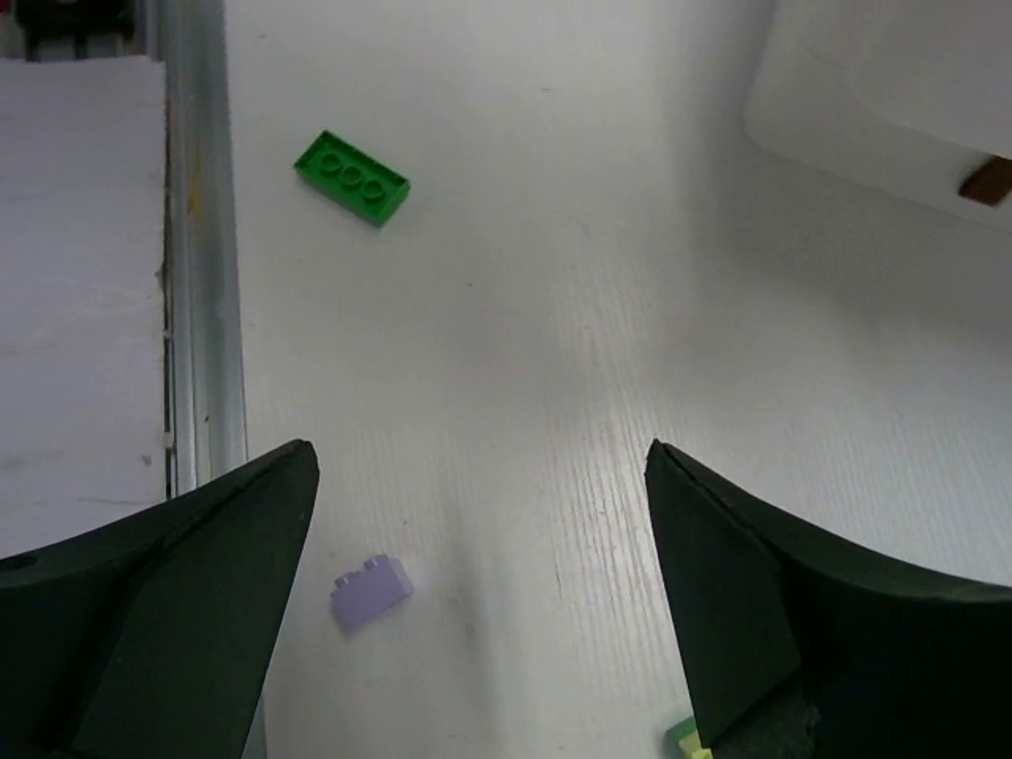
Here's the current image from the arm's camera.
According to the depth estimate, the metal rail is 36.9 centimeters from the camera.
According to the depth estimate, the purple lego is 29.1 centimeters from the camera.
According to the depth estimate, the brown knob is 34.3 centimeters from the camera.
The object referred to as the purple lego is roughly 3.7 centimeters long.
